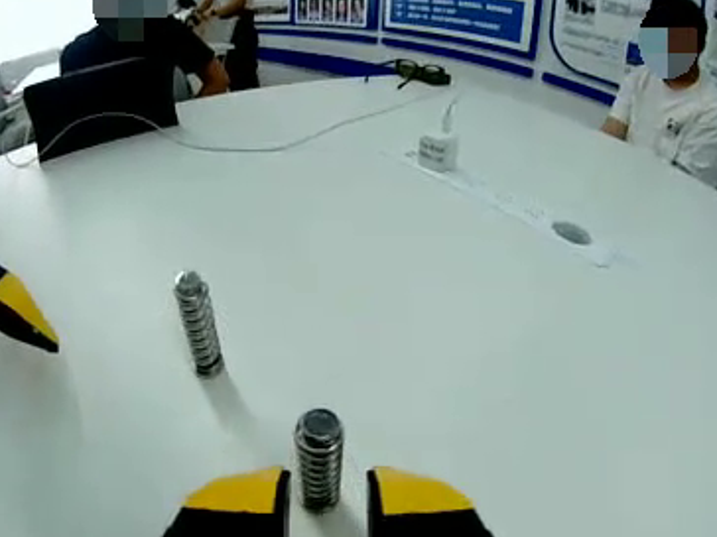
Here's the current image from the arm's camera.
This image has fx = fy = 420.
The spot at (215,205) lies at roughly 35 cm from the camera.
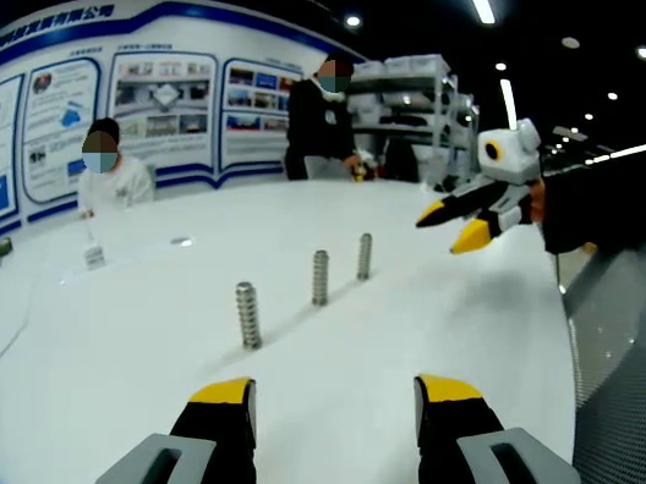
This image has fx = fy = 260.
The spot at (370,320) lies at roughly 24 cm from the camera.
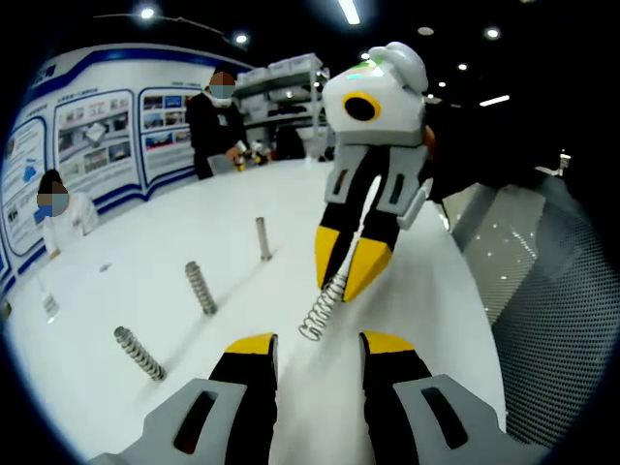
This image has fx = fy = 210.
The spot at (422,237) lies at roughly 30 cm from the camera.
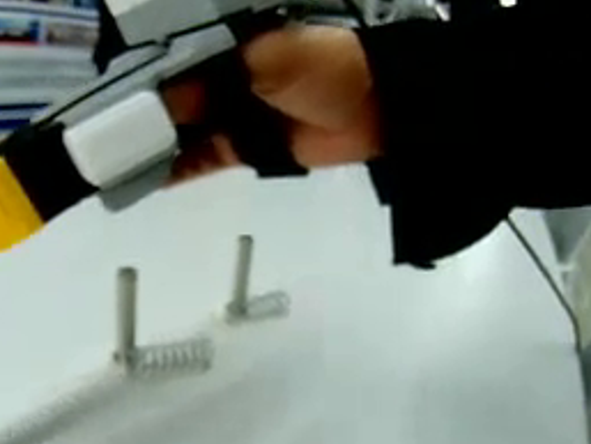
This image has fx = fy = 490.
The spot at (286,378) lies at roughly 28 cm from the camera.
